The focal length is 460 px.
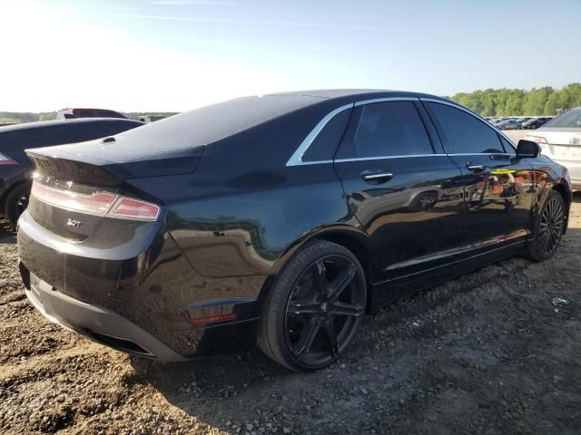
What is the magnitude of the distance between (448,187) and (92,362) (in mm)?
2571

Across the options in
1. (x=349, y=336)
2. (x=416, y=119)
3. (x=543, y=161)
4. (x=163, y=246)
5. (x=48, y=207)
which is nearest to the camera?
(x=163, y=246)

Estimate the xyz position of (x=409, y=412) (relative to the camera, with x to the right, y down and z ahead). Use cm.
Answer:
(60, 99, 231)

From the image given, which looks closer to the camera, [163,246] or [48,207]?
[163,246]

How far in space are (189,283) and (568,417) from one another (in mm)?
2002

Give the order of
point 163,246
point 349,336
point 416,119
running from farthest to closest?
point 416,119
point 349,336
point 163,246

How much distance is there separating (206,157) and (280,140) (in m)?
0.46

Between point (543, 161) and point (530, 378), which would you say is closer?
point (530, 378)

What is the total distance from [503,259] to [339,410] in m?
2.69

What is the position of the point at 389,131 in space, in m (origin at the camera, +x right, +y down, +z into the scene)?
(0.67, -0.58, 3.08)

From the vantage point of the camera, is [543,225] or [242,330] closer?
[242,330]

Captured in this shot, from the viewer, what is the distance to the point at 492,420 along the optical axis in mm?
2271

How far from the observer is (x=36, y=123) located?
6105 millimetres

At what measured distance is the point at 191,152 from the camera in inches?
86.5

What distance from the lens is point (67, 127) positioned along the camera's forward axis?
20.4ft

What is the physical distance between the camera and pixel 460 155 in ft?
11.4

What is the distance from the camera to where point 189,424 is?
7.15ft

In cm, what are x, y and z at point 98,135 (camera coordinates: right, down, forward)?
(-271, -116, 646)

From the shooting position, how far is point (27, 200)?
557 cm

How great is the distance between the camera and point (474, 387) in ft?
8.31

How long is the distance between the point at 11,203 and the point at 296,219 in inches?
184

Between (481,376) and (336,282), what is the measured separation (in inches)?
39.1

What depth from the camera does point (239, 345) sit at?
7.59ft
